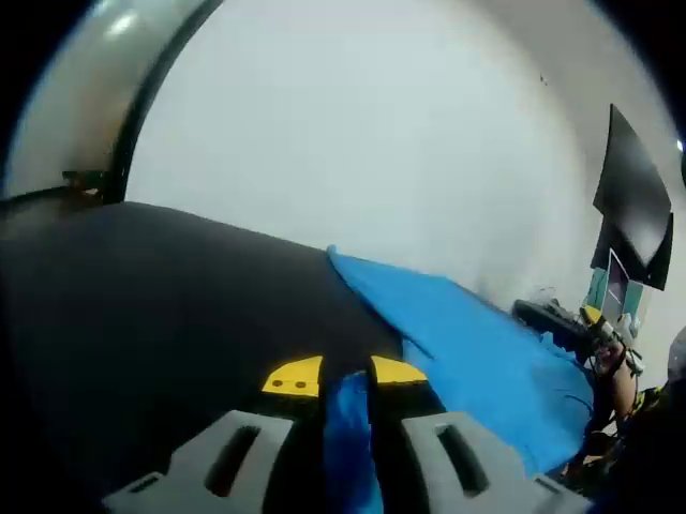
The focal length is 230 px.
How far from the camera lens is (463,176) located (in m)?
0.727

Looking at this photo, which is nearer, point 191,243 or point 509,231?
point 191,243

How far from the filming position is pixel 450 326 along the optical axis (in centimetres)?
33.0

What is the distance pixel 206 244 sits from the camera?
0.339m

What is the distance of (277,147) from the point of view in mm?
529

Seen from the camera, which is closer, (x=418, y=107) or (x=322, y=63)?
(x=322, y=63)

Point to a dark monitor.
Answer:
(638,203)

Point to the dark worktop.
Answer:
(161, 321)

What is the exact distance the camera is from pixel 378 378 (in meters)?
0.088

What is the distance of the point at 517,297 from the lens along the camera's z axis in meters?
1.122

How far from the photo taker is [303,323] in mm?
231

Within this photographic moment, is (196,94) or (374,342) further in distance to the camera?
(196,94)

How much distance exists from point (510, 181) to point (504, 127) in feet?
0.840

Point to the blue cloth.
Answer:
(472,353)

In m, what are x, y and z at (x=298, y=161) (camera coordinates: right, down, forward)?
(-0.133, -0.259, 0.560)

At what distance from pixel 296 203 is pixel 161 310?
489mm

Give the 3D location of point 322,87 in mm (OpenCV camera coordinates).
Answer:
(-73, -480, 505)

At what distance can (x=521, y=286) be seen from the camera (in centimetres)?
110.4

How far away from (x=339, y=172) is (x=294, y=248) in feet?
0.818

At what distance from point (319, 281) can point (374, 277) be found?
6.53 inches
